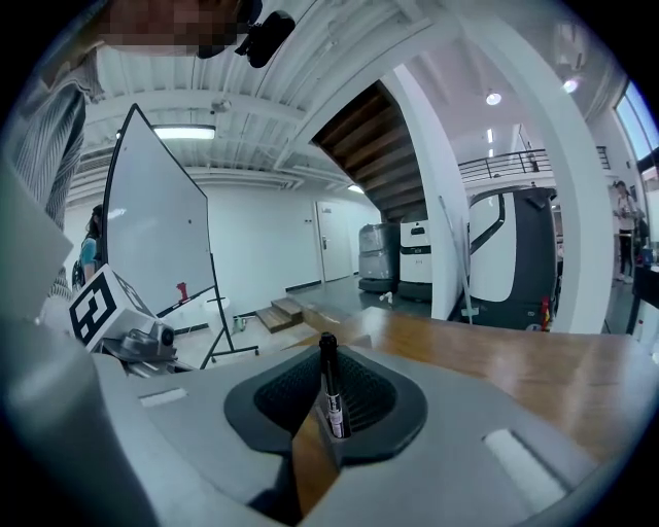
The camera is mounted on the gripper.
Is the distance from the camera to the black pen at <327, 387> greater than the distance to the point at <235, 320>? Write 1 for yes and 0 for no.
0

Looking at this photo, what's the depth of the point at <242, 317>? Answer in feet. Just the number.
8.2

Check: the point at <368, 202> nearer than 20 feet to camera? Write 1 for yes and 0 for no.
1

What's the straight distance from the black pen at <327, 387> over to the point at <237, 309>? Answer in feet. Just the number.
9.7

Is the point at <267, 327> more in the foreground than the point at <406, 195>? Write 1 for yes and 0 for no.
1

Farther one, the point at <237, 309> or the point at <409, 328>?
point at <237, 309>

